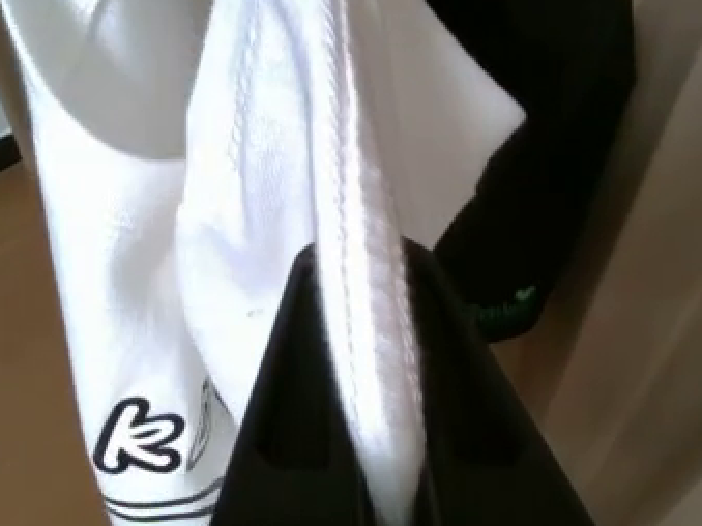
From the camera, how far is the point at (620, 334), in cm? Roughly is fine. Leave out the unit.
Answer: 71
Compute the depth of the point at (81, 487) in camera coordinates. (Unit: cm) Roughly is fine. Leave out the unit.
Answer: 120
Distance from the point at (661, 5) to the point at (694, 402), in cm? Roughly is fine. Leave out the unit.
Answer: 41
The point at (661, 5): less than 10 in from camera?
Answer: no
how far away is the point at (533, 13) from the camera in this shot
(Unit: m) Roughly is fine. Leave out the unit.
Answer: 0.47
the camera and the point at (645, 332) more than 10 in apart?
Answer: yes
